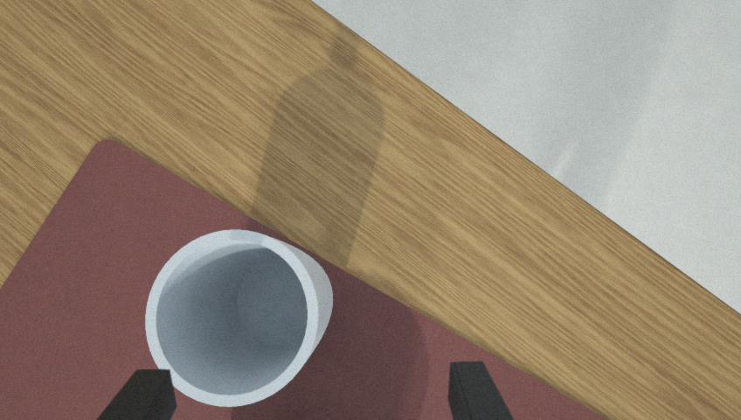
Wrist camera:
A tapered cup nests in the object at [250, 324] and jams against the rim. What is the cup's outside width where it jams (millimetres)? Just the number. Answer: 58
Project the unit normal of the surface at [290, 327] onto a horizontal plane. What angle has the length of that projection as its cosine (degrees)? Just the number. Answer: 90
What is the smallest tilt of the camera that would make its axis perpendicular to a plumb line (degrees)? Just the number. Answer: 82
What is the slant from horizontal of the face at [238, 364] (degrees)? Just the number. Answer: 89
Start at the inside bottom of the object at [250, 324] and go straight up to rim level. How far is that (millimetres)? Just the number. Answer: 98
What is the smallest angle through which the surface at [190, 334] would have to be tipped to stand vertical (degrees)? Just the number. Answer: 1
